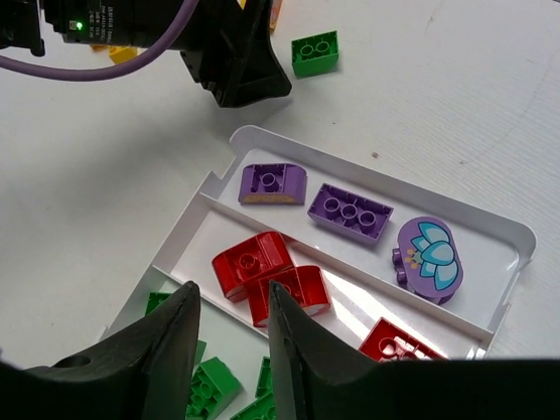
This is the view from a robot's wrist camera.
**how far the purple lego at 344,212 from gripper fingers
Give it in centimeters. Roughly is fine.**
That's about 21 centimeters.

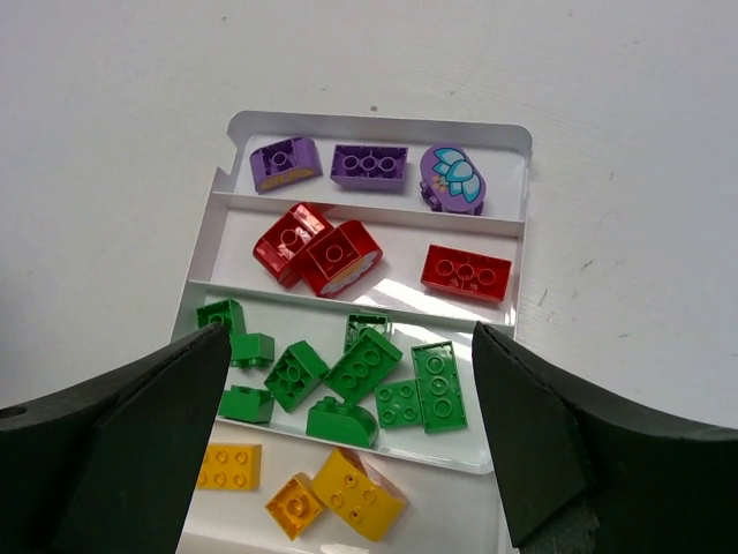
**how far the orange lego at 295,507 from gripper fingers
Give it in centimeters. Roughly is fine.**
That's about 24 centimeters.

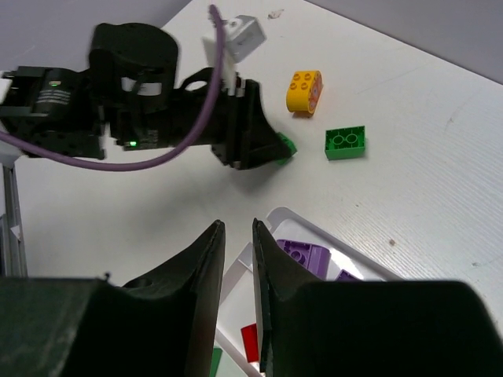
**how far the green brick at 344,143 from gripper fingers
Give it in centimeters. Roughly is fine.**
That's about 27 centimeters.

